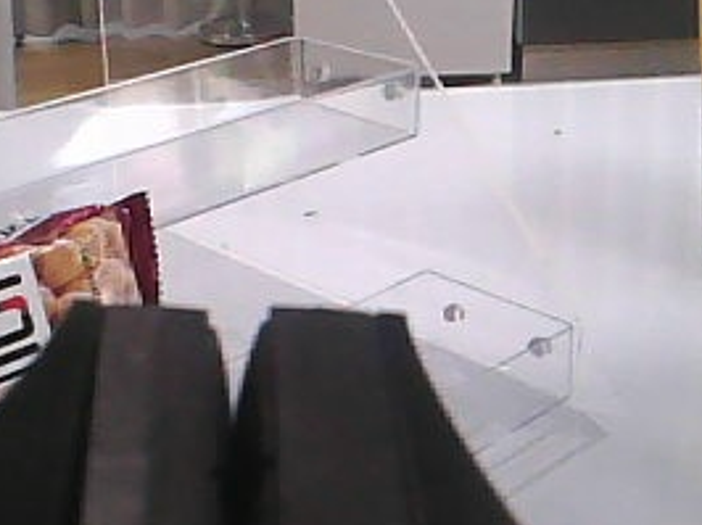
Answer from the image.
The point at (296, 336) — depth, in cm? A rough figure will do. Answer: Approximately 11 centimetres
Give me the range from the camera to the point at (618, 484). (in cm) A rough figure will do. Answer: Approximately 49 centimetres
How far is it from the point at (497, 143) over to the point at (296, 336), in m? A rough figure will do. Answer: Approximately 0.74 metres
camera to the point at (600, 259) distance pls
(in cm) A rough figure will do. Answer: Approximately 67 centimetres
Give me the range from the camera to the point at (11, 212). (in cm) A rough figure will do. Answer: Approximately 41 centimetres
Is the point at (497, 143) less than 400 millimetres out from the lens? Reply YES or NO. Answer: NO
